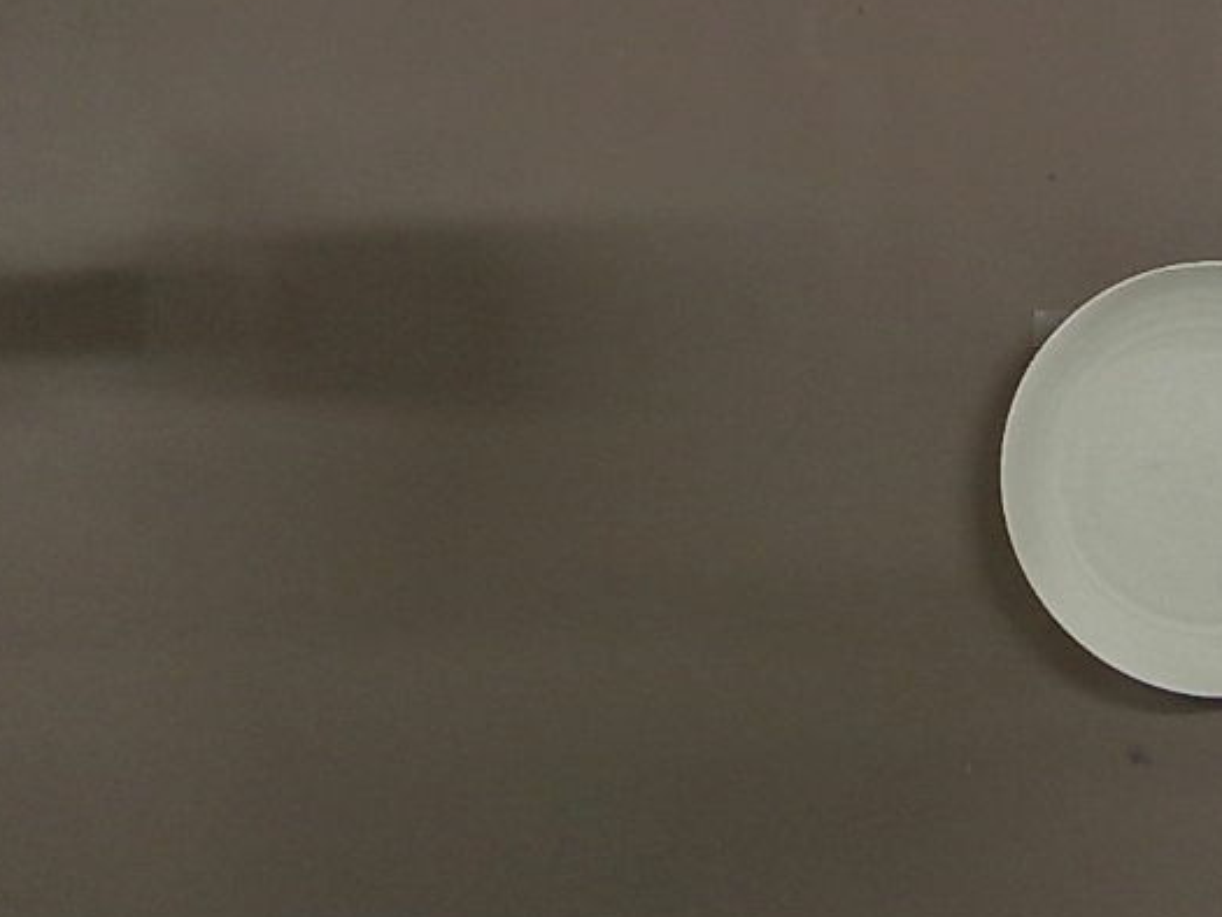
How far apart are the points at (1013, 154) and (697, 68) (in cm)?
18.1
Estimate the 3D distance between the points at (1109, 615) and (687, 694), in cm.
22.5
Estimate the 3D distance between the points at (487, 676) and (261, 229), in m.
0.274
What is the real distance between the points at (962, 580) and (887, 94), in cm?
26.8
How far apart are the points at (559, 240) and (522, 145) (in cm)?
5.7
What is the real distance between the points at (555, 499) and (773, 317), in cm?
15.2
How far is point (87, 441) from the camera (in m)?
0.846
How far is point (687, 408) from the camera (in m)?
0.854
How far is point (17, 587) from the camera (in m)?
0.841
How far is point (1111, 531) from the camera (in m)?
0.841
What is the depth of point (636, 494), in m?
0.850
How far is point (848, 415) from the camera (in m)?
0.852
